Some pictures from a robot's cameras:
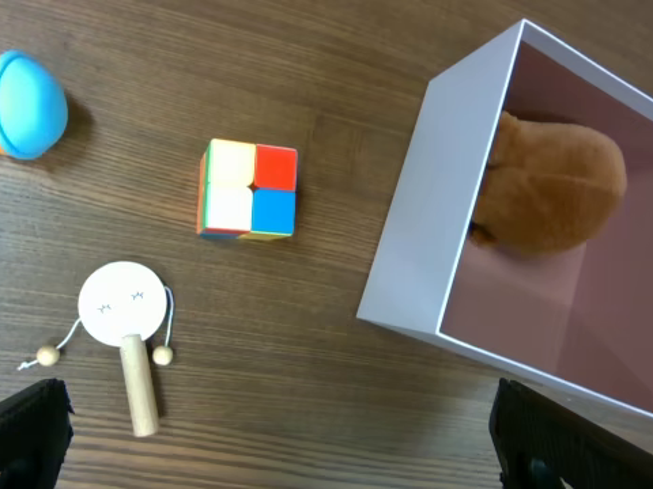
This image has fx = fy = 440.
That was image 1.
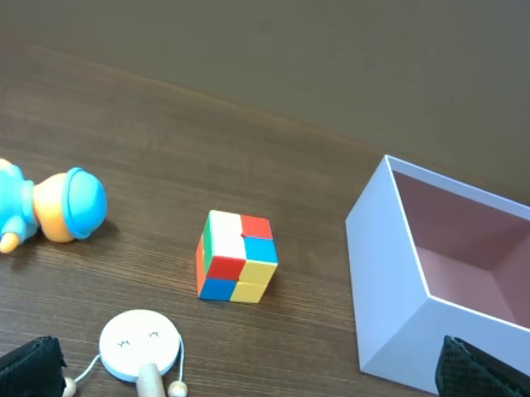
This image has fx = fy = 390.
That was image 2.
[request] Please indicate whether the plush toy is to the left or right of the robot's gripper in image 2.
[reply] Left.
